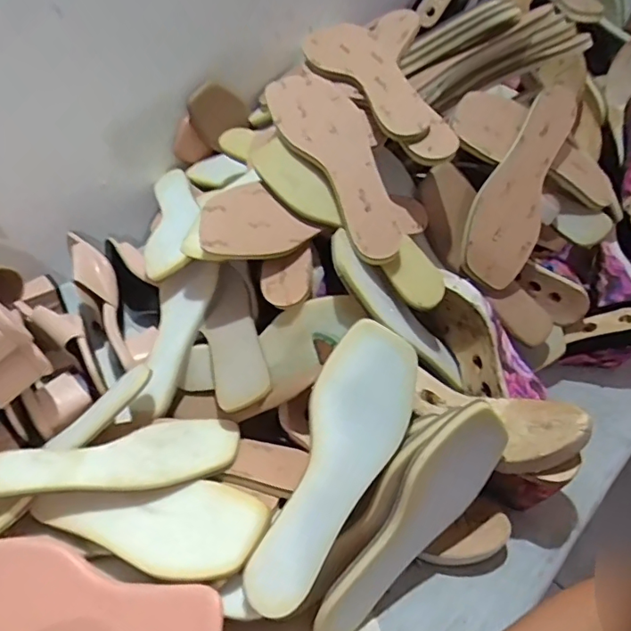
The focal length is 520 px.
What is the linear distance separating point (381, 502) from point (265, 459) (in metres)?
0.12

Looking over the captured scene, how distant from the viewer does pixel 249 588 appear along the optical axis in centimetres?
40.3

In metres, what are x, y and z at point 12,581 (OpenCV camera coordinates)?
(-0.255, 0.224, 0.439)

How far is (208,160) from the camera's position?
760 mm

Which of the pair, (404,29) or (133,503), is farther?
(404,29)

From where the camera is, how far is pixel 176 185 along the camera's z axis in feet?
2.34

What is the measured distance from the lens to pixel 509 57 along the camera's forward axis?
0.62 meters

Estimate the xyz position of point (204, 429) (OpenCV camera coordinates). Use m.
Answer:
(-0.111, 0.113, 0.520)

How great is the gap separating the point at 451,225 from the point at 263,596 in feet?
1.41

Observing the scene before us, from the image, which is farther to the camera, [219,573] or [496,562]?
[496,562]

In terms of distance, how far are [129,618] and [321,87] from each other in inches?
21.20

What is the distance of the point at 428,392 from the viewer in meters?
0.53

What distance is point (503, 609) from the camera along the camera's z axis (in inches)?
18.79

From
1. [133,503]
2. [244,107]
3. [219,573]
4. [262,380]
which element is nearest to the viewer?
[219,573]

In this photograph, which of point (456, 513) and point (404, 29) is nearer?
point (456, 513)

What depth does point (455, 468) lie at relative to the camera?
1.495 ft

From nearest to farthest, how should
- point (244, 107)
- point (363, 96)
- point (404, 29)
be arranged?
point (363, 96), point (404, 29), point (244, 107)

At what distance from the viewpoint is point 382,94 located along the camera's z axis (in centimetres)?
55.3

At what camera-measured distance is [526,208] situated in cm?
59.5

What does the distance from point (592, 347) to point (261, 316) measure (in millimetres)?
403

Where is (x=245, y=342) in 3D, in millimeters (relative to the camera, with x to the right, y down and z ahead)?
(-74, 29, 549)

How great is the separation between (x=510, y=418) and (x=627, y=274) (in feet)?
1.09

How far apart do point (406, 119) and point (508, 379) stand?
0.29m
